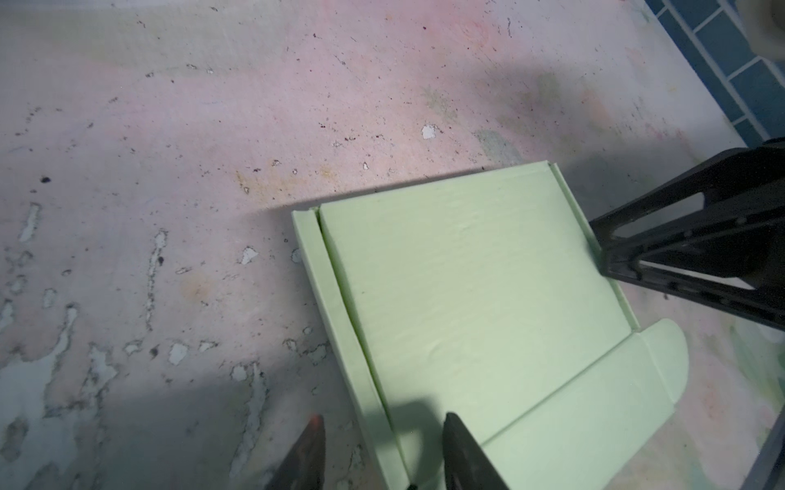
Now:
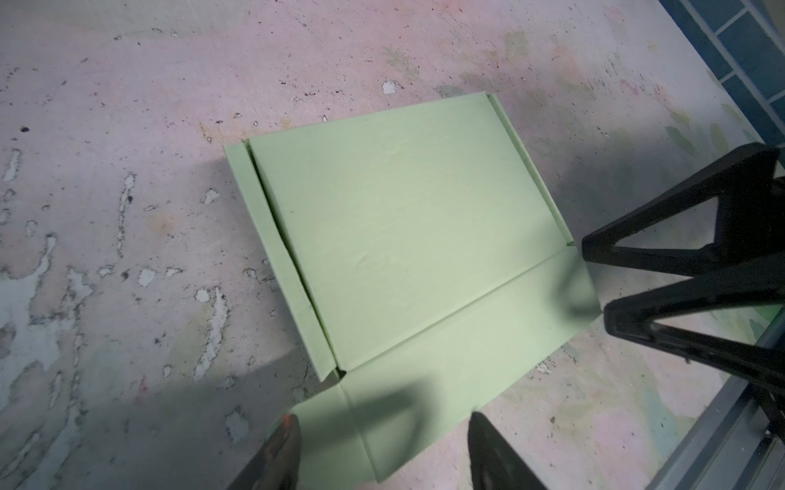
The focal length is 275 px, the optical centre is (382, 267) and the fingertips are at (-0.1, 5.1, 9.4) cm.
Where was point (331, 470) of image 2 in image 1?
out of view
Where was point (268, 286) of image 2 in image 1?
[309, 360]
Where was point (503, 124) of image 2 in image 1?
[565, 195]
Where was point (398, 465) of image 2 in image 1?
out of view
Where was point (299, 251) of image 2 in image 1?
[369, 338]
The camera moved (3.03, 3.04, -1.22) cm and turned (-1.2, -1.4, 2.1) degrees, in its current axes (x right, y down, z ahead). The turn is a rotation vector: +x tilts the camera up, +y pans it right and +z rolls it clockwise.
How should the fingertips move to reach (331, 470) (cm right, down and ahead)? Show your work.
Match in image 1: out of view, so can't triangulate
Estimated depth ≈ 9.9 cm
Right of the camera ≈ -1.8 cm
Down from the camera ≈ 6.8 cm
Offset = (right, down, depth) - fingertips = (-1.8, 6.8, 9.9) - (-0.1, 5.1, 9.4) = (-1.7, 1.7, 0.5) cm
Between the fingers? maybe
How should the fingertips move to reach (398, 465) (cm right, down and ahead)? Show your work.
Match in image 1: out of view, so can't triangulate
Estimated depth ≈ 10.6 cm
Right of the camera ≈ 0.7 cm
Down from the camera ≈ 7.1 cm
Offset = (right, down, depth) - fingertips = (0.7, 7.1, 10.6) - (-0.1, 5.1, 9.4) = (0.8, 2.0, 1.2) cm
Between the fingers? no
